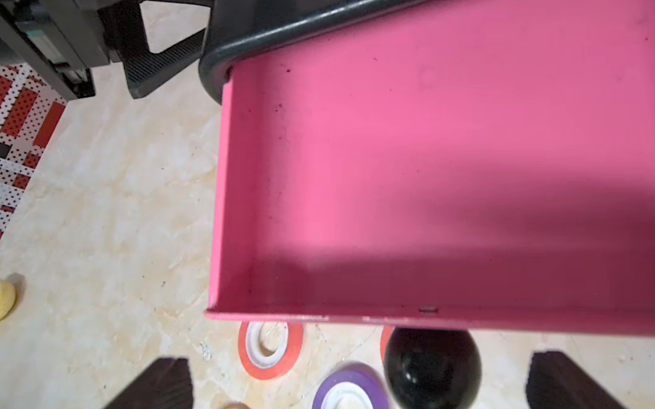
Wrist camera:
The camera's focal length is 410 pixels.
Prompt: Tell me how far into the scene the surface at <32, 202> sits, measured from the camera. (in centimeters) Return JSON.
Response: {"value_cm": 57.9}

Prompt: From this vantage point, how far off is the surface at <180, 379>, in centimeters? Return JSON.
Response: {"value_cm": 10.2}

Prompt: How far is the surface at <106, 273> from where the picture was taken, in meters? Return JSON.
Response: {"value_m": 0.459}

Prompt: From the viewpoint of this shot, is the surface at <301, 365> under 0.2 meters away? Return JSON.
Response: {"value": false}

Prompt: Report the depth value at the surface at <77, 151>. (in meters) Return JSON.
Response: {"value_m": 0.565}

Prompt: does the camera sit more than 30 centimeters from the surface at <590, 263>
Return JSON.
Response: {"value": false}

